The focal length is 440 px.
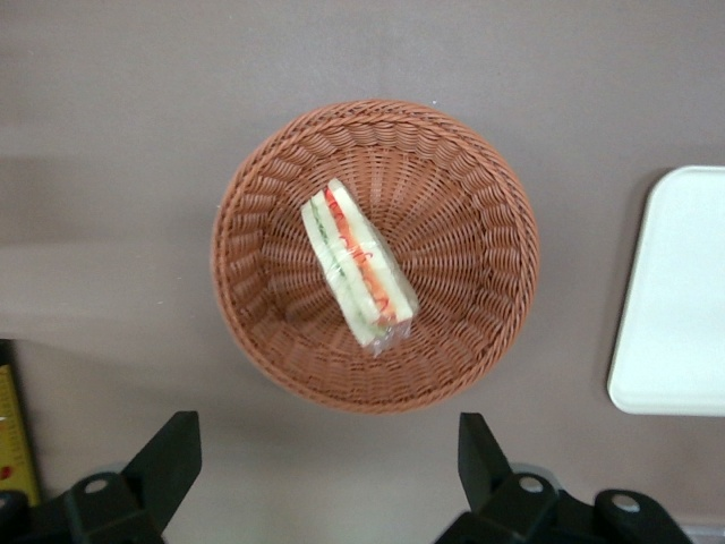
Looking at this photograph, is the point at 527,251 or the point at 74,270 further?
the point at 74,270

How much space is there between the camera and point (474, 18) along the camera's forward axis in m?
0.38

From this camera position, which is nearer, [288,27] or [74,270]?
[288,27]

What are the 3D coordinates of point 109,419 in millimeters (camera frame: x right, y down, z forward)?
(-300, 166, 511)

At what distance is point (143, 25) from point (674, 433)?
0.69 meters

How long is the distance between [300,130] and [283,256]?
0.13 meters

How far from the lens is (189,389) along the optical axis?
1.629 feet

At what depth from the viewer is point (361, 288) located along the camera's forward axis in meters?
0.34

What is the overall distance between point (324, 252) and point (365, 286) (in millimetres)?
54

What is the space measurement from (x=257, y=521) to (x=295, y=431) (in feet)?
0.48

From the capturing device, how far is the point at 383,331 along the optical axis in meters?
0.33

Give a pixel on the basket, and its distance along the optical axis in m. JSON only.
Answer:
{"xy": [476, 193], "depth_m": 0.403}

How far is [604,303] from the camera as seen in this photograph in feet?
1.50

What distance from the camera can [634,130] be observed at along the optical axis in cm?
40.6

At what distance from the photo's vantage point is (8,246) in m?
0.45

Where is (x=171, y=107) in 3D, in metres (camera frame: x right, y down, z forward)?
(-0.180, -0.159, 0.406)

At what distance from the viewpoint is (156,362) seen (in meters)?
0.49

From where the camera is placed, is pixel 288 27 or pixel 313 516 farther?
pixel 313 516
